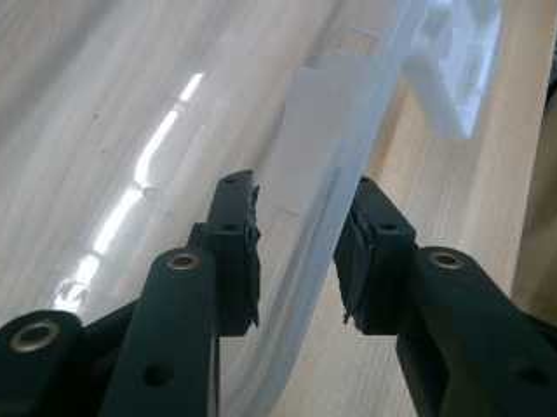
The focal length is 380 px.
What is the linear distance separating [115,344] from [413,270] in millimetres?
58

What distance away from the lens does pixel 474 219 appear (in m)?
0.187

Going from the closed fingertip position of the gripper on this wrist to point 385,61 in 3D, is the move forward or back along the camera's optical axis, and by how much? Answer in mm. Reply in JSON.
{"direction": "back", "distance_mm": 30}

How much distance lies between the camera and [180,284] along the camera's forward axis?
69 millimetres

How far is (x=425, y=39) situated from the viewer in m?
0.107

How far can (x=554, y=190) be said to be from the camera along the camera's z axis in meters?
0.223

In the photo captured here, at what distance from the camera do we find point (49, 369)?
51 mm

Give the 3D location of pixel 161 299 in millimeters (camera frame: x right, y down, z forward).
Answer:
(-20, 16, 65)

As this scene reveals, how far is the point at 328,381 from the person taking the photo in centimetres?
15.5

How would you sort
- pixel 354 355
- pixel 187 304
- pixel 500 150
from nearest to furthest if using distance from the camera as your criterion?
pixel 187 304 → pixel 354 355 → pixel 500 150

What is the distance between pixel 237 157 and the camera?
7.36 inches

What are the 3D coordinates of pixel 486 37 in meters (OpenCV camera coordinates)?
(0.083, -0.069, 0.154)

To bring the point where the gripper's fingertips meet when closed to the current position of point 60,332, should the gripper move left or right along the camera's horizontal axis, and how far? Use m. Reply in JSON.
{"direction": "left", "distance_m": 0.040}

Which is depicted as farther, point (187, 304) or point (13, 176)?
point (13, 176)

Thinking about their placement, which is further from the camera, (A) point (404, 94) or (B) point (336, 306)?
(A) point (404, 94)

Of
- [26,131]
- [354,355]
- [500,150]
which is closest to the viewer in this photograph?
[354,355]

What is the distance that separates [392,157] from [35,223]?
175 mm

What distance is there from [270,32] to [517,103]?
0.145 meters

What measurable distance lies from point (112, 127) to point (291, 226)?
103 mm

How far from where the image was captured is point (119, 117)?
0.622 ft

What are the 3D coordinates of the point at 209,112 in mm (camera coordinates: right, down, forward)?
(-36, -50, 195)

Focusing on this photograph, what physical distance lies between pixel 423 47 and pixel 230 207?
72 millimetres

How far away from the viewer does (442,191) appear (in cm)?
19.2

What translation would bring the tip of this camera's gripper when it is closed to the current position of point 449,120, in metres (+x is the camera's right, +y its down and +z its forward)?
(0.054, -0.038, 0.018)

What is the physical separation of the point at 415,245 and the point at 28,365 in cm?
7.2

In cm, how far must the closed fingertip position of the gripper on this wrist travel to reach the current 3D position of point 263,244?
6.1

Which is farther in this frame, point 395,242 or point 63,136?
point 63,136
